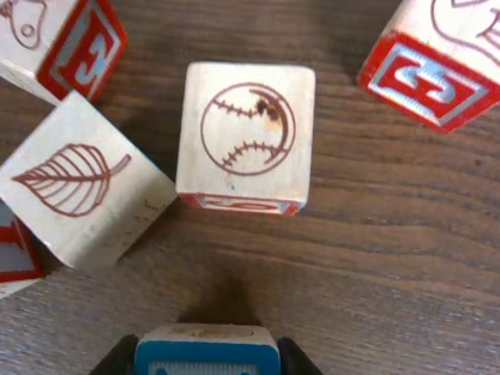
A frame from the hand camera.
- Does the red-faced cube at (457, 48) appear on the right-hand side relative to the gripper?
[A] No
[B] Yes
- B
- By how much should the gripper move forward to bring its tips level with the red-faced cube at (457, 48)?
[A] 0.019 m
[B] 0.009 m
- A
- up or down in the cam view to aim at the red-faced cube at (457, 48)
[A] down
[B] up
- B
